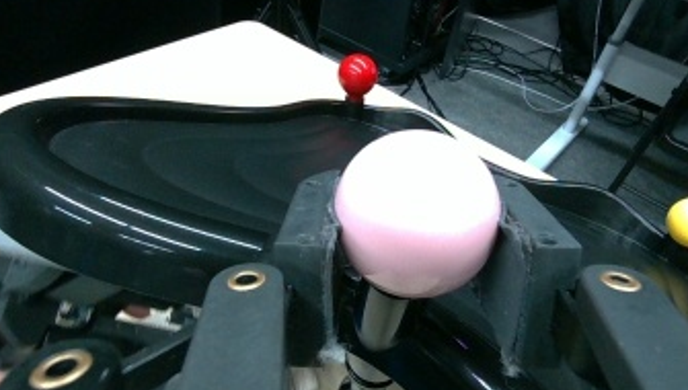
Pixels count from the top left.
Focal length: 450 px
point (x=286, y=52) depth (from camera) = 0.64 metres
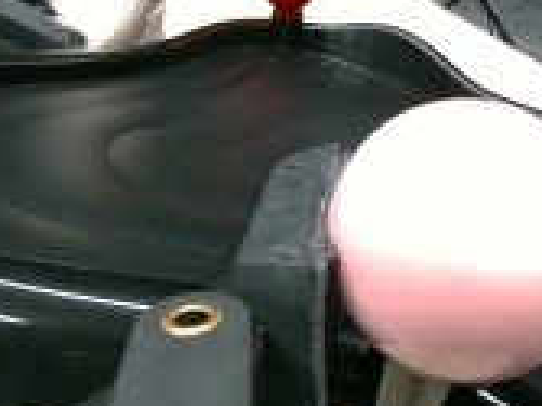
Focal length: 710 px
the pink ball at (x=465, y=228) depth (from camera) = 0.08 metres
